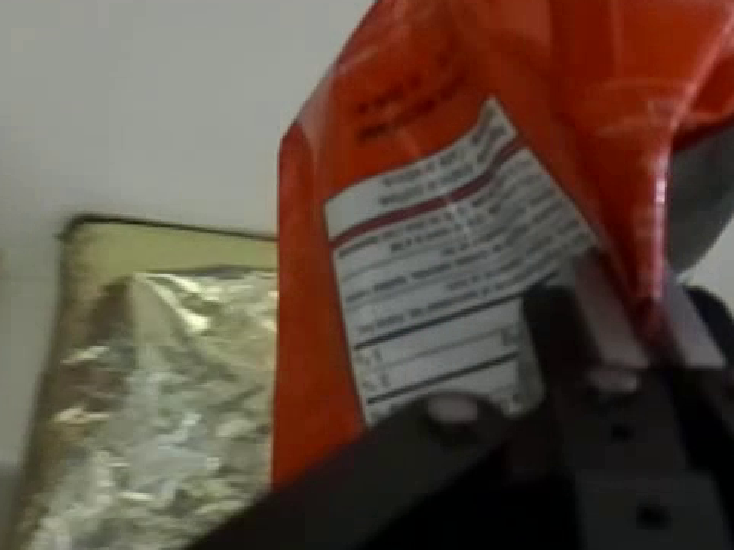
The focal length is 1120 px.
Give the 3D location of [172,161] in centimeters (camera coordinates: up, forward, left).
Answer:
(4.9, 48.8, 8.4)

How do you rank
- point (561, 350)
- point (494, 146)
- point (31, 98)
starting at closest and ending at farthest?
point (561, 350) → point (494, 146) → point (31, 98)

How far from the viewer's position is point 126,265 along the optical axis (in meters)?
0.507

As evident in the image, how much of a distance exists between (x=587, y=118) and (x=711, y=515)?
0.067 m

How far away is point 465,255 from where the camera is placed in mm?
171

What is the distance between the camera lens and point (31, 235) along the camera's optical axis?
0.531 m

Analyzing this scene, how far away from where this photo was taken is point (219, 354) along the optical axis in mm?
505

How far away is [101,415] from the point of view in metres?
0.490

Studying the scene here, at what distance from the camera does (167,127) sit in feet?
1.552

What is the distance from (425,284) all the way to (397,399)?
0.059 feet

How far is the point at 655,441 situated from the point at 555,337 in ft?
0.106

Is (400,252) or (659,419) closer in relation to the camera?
(659,419)

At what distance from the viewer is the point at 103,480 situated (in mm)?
485

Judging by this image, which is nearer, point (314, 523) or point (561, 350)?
point (314, 523)

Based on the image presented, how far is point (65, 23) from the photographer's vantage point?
431 mm

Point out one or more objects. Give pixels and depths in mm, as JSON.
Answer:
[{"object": "orange packet", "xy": [480, 72], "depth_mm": 171}]

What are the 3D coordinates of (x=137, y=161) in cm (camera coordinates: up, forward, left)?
(5.0, 48.9, 9.9)

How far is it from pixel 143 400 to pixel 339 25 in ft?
0.610
